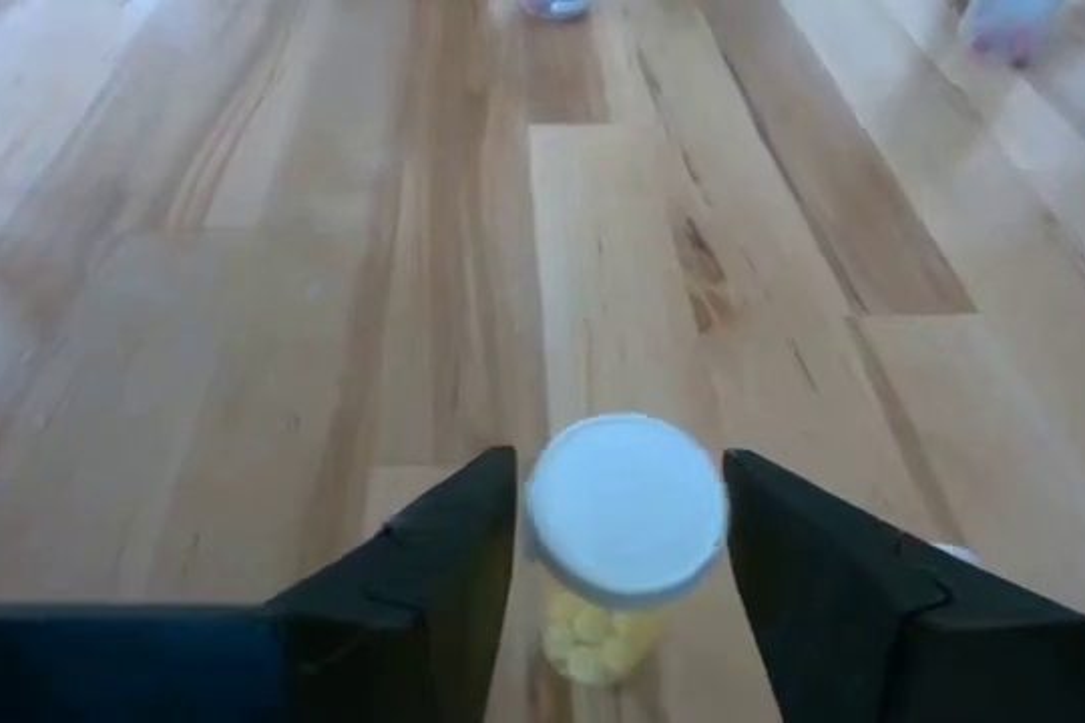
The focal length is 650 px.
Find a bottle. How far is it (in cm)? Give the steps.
Position in the image: (627, 495)
Edge pixels: (540, 557), (724, 537)
Apparent span = sqrt((724 - 540)^2 + (557 - 537)^2) = 185 px
Actual span: about 2.4 cm
Depth = focal length * actual span / apparent span = 650 * 2.4 / 185 = 8.4 cm
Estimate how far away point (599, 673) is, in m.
0.131
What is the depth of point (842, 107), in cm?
26.5
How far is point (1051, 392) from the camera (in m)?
0.178
